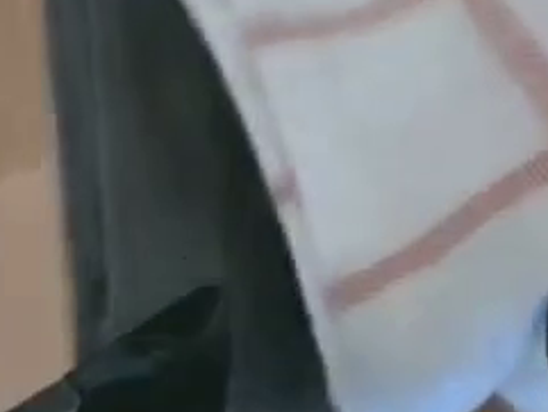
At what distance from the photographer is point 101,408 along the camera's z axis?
0.068m

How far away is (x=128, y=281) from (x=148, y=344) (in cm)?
10.7

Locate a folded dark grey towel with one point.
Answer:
[151, 149]

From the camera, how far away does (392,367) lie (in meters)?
0.130

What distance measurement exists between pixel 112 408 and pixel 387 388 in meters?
0.072

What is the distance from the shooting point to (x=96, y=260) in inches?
7.48

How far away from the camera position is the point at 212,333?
0.089 m

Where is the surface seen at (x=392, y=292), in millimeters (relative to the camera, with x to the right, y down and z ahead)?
(22, 16, 134)

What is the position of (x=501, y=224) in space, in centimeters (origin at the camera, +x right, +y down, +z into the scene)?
(4.2, 0.3, 13.4)

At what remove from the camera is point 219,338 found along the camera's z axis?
9.3 cm

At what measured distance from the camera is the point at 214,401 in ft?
0.302

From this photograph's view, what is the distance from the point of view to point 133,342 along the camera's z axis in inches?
3.28

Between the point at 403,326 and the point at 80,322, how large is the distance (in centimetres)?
8.8

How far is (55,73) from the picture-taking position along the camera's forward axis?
21.7cm
